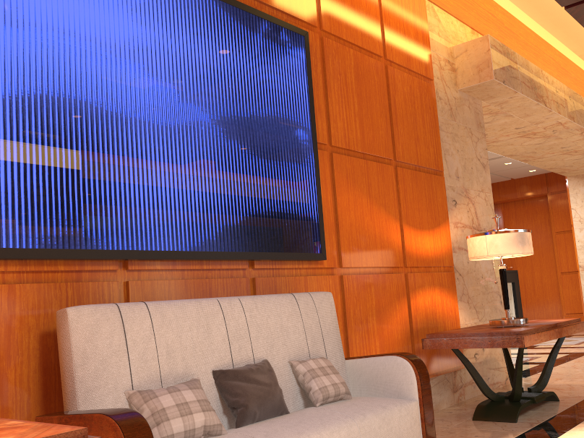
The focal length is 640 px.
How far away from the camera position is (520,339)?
12.9ft

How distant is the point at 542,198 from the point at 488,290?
8.09 m

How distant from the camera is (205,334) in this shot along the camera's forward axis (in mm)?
2776

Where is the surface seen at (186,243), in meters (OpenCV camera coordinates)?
(-0.50, 0.12, 3.07)

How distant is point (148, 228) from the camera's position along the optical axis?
2.92 metres

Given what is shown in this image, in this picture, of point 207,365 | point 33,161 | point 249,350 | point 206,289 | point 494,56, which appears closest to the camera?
point 33,161

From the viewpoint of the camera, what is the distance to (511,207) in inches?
531

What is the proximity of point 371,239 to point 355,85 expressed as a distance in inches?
43.1

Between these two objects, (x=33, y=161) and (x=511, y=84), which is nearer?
(x=33, y=161)

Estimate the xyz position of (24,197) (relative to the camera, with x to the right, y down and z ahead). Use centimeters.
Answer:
(-103, -8, 250)

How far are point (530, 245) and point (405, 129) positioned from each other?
4.23 ft

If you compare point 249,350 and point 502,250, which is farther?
point 502,250

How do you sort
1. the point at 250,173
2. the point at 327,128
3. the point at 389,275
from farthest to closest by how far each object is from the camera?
the point at 389,275, the point at 327,128, the point at 250,173

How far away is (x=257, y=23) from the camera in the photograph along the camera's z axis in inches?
146

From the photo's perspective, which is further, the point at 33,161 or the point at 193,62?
the point at 193,62

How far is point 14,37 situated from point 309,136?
72.0 inches

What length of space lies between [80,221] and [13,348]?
21.9 inches

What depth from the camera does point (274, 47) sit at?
3.79 m

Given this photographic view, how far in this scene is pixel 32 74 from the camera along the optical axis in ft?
8.53

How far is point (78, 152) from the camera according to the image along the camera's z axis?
8.87 feet

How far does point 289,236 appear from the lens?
144 inches

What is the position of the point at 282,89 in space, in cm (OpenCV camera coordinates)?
(-5, -76, 379)

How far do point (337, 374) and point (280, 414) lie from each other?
1.43ft
